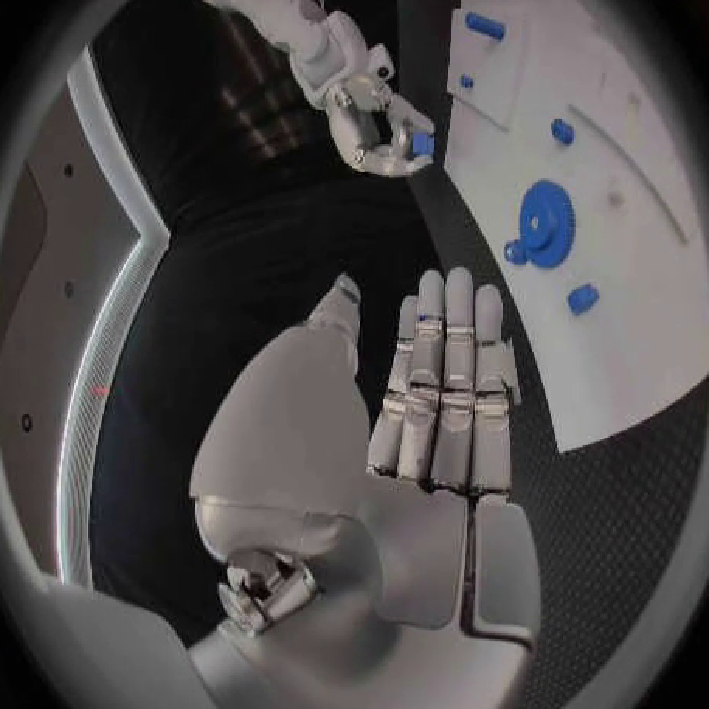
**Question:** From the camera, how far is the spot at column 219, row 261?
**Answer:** approx. 118.6 cm

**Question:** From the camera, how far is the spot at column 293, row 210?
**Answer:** approx. 119.3 cm

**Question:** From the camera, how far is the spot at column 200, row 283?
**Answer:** approx. 115.1 cm

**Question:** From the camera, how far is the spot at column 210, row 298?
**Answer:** approx. 106.8 cm

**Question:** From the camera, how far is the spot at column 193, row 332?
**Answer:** approx. 99.5 cm

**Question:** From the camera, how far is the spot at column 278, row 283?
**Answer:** approx. 98.5 cm

